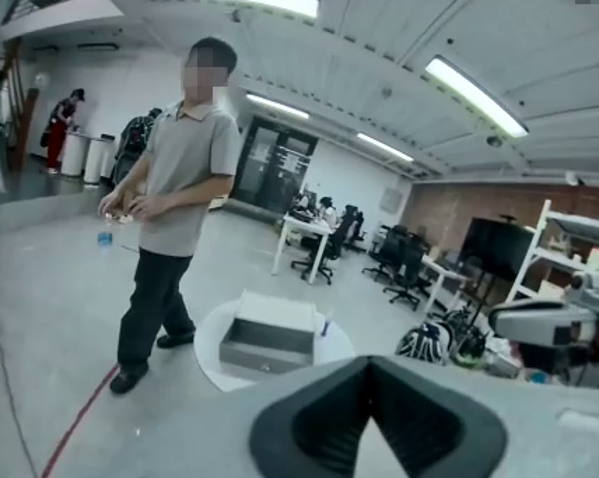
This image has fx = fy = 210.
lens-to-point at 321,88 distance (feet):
11
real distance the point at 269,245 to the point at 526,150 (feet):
15
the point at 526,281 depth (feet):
5
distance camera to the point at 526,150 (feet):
6
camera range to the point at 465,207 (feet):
11
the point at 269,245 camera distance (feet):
13
